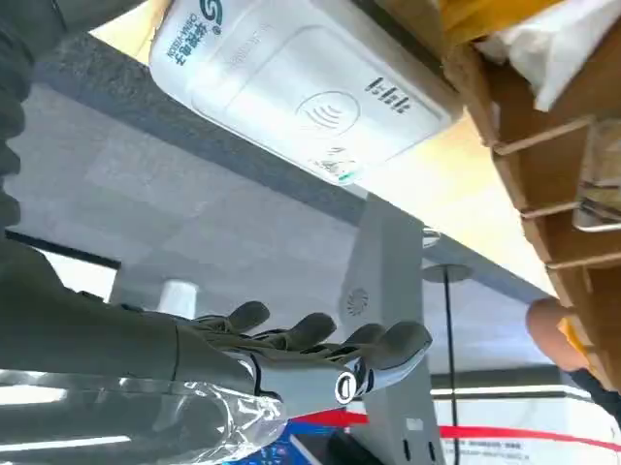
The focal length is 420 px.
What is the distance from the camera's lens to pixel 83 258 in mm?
2611

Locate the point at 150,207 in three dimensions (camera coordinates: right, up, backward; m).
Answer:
(-0.767, 0.119, -1.996)

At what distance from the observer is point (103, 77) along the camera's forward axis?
3.993ft

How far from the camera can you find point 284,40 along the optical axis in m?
0.158

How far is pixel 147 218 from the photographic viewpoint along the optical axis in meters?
2.115

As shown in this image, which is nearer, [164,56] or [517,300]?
[164,56]

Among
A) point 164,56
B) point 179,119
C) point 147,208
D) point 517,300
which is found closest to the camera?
point 164,56

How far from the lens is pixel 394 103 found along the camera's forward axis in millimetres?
183

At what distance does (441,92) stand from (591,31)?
0.242ft

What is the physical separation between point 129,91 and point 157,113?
11.9 centimetres

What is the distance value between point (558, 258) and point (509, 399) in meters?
6.077

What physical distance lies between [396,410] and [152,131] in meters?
1.191

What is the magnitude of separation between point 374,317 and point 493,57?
1204 mm

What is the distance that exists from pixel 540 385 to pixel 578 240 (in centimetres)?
596.2

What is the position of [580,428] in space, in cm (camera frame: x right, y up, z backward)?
(313.5, -228.4, -488.1)

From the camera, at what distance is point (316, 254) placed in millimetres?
2460

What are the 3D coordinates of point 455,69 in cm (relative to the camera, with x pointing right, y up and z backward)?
(4.0, 4.5, -11.7)

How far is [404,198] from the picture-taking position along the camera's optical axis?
0.307 meters

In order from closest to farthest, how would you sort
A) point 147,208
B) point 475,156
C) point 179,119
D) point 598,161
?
point 598,161 < point 475,156 < point 179,119 < point 147,208

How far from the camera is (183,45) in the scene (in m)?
0.162

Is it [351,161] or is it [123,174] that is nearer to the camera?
[351,161]

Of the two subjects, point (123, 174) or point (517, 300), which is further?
point (517, 300)

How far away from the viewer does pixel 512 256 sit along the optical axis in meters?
0.387
